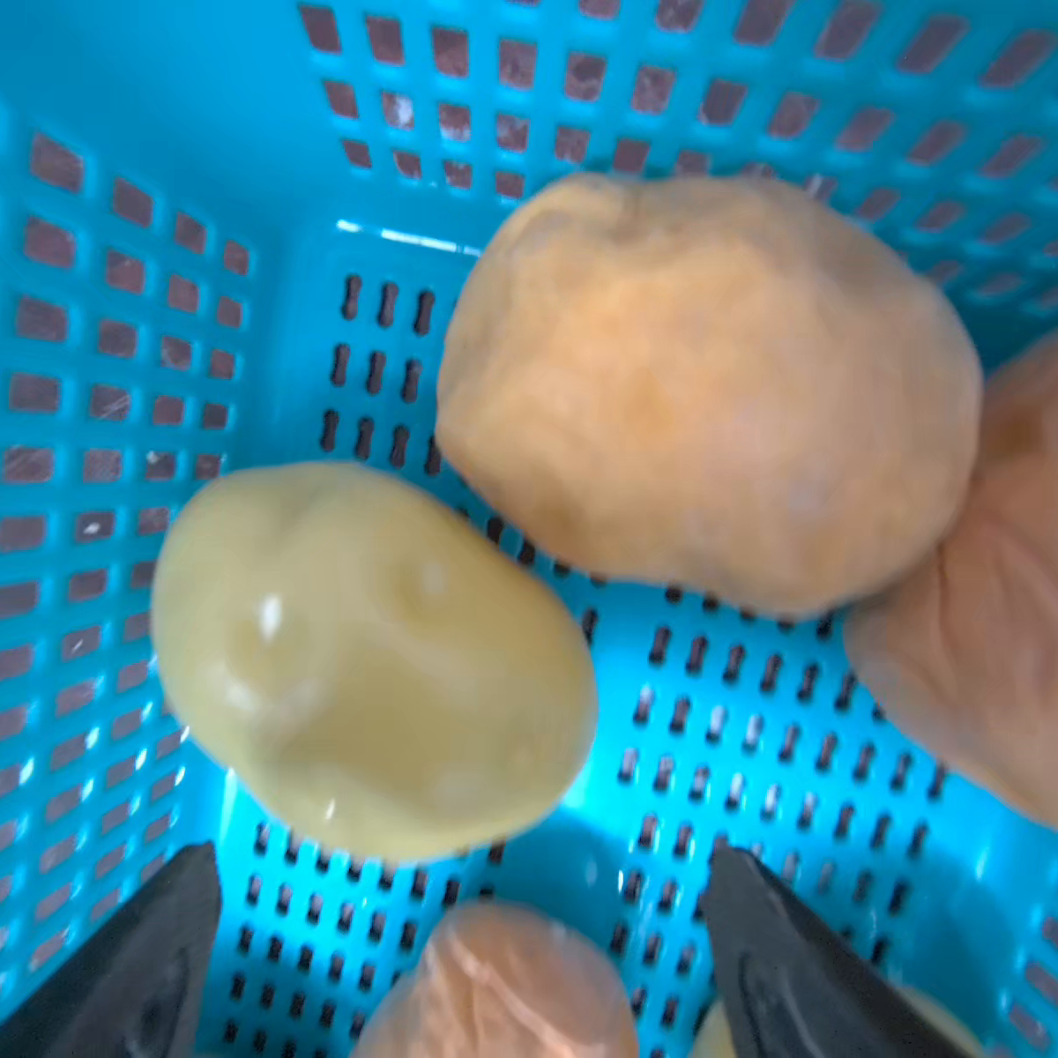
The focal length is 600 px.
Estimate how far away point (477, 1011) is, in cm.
12.5
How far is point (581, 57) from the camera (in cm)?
9.0
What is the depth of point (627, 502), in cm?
9.0
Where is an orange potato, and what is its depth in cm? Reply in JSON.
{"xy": [503, 979], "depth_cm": 13.0}
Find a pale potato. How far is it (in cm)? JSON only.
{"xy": [365, 659], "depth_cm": 10.3}
